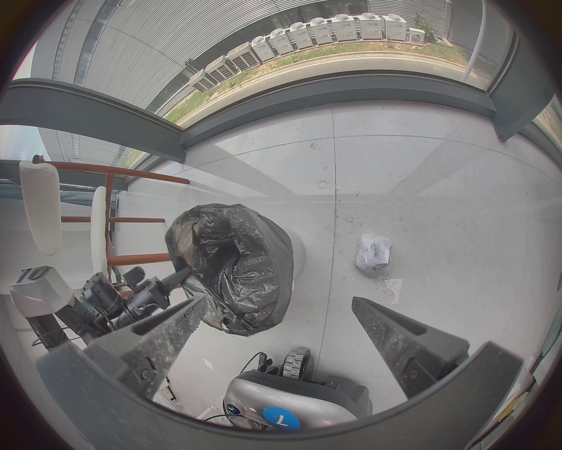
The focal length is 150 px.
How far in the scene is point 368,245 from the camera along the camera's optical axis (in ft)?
1.135

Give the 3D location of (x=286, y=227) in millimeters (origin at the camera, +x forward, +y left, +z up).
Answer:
(482, -20, -5)

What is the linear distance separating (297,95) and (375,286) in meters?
0.645

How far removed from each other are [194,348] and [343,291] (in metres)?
1.011

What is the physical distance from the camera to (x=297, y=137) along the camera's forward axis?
0.469 m

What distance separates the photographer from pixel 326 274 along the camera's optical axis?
1.402ft

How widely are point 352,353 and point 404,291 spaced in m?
0.266

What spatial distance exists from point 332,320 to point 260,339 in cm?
31.0

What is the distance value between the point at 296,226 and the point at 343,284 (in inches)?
8.77

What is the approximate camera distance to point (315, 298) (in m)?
0.439

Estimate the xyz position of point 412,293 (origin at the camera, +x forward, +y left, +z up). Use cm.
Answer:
(32.0, -37.2, -19.2)

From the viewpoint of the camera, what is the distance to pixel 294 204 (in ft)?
1.549

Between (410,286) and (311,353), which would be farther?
(311,353)

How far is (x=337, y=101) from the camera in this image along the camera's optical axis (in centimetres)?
40.0

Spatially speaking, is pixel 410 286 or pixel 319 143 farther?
pixel 319 143

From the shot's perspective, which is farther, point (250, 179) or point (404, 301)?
point (250, 179)

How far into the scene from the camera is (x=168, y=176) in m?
0.601

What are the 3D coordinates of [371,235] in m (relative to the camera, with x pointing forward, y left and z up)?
(0.378, -0.247, -0.027)

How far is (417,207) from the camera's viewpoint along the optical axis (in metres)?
0.323

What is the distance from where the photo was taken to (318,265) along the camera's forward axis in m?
0.439

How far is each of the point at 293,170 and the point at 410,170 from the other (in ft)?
1.160
